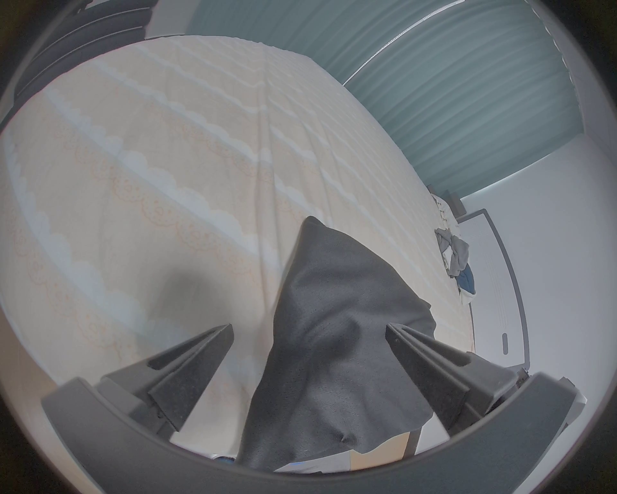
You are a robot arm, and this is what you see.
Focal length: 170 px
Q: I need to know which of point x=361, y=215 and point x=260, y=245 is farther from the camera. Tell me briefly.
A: Between point x=361, y=215 and point x=260, y=245, the greater distance from the camera belongs to point x=361, y=215.
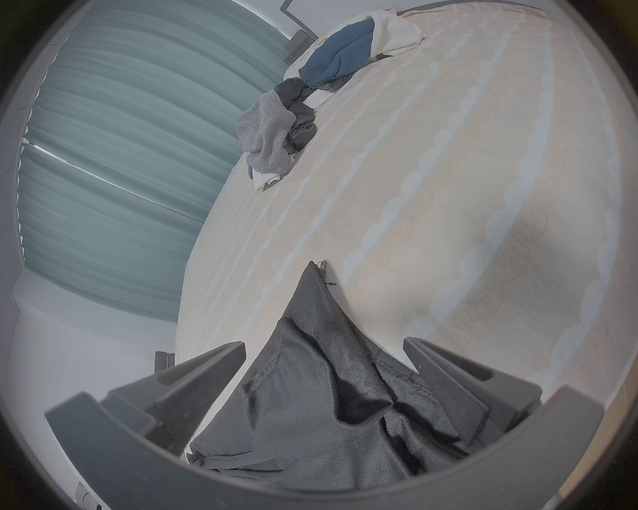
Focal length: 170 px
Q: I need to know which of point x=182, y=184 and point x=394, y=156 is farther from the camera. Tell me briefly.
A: Between point x=182, y=184 and point x=394, y=156, the greater distance from the camera belongs to point x=182, y=184.
